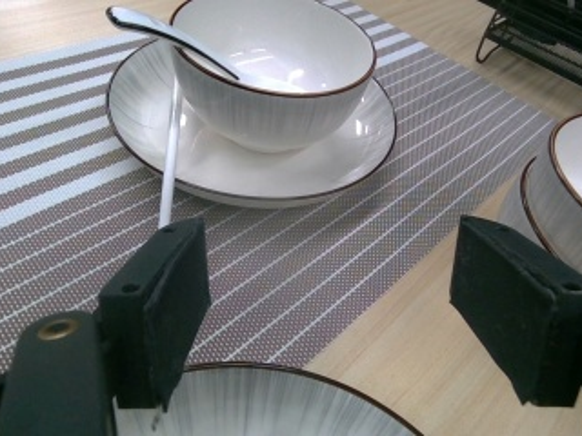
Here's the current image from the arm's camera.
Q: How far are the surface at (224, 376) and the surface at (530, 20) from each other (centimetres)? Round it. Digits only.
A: 47
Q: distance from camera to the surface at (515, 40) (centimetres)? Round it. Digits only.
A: 39
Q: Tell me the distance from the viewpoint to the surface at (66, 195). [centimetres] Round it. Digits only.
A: 22
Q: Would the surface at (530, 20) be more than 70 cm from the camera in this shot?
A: no
